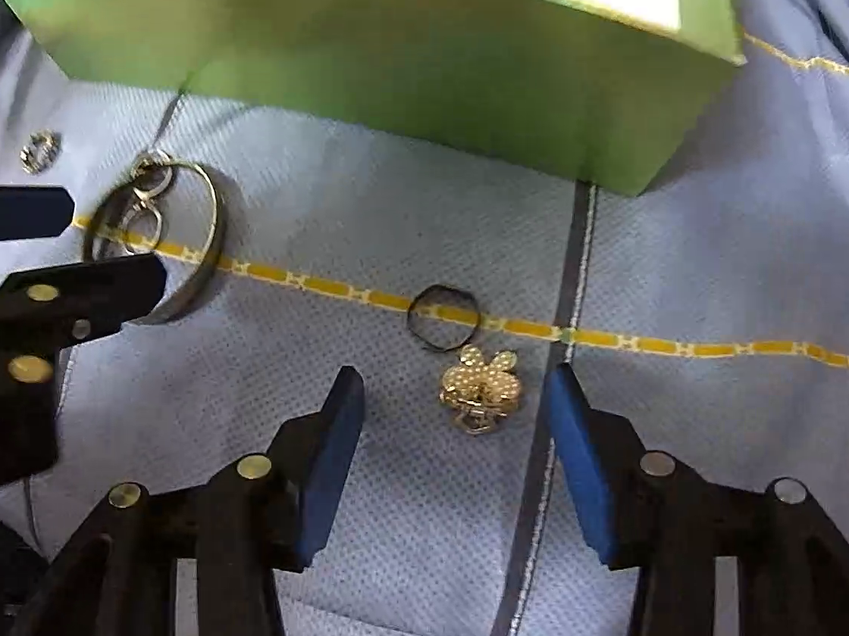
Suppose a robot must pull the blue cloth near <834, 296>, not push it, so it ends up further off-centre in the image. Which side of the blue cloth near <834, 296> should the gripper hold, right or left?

right

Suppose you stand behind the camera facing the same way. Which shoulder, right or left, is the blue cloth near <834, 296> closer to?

right

